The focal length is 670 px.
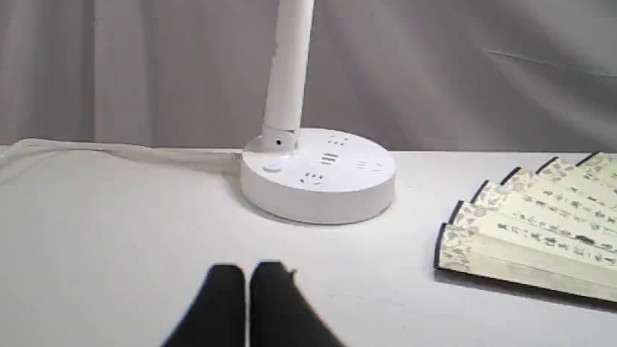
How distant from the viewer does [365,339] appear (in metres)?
0.45

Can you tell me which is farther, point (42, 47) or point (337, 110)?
point (337, 110)

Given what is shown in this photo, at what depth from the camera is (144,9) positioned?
1.31 metres

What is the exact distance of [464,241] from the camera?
1.840ft

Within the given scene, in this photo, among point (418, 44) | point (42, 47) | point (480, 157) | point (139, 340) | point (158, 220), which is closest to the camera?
point (139, 340)

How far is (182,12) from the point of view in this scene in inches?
52.24

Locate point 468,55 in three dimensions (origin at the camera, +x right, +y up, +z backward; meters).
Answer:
(0.362, 0.269, -1.570)

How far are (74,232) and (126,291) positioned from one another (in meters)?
0.09

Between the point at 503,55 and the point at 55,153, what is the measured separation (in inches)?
46.46

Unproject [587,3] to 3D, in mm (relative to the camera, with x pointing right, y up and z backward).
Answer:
(618, 381, -1564)

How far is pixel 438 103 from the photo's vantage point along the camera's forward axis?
1.60 metres

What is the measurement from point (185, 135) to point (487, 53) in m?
0.71

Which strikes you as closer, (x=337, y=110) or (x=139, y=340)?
(x=139, y=340)

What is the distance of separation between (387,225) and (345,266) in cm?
7.8

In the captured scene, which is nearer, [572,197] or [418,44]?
[572,197]

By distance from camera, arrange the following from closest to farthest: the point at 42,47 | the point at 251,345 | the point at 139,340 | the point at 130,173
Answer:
the point at 251,345 < the point at 139,340 < the point at 130,173 < the point at 42,47

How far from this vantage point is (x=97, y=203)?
576mm

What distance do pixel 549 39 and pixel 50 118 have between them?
44.32 inches

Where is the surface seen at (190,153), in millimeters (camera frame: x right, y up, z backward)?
(-122, 21, -687)

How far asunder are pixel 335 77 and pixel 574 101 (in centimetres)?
56.8

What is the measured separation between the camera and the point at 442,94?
1.59m

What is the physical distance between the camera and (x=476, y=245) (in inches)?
22.01

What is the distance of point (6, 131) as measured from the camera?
1372 mm
